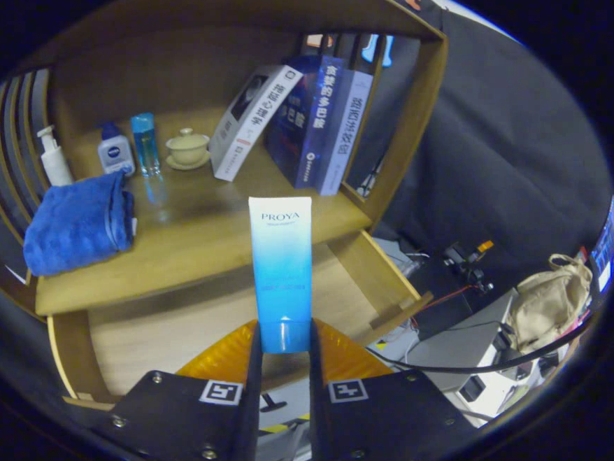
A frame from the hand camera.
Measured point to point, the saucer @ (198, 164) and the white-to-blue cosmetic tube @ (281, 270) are 34.6 cm apart.
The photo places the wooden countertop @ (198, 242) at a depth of 27.4 cm.
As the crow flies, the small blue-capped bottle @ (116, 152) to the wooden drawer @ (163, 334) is 35.8 cm.
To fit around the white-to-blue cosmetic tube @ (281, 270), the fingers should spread 3.5 cm.
